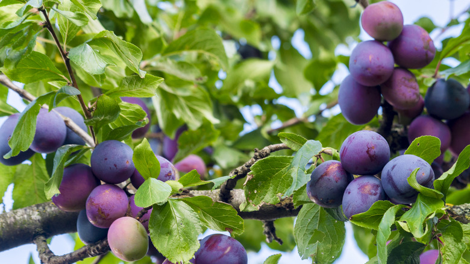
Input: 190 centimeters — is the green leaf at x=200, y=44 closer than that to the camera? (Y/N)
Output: Y.
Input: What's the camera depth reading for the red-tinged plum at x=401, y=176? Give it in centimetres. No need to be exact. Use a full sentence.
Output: From the lens, the red-tinged plum at x=401, y=176 is about 51 centimeters away.
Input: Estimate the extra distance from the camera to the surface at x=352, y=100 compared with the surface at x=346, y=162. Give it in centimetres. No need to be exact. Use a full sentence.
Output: In this image, the surface at x=352, y=100 is behind the surface at x=346, y=162 by roughly 13 centimeters.
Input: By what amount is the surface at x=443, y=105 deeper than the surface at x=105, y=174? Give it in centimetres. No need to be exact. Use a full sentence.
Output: The surface at x=443, y=105 sits deeper in the scene than the surface at x=105, y=174, by 11 centimeters.
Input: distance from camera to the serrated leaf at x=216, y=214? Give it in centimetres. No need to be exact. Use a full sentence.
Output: The serrated leaf at x=216, y=214 appears at a camera distance of 56 centimeters.
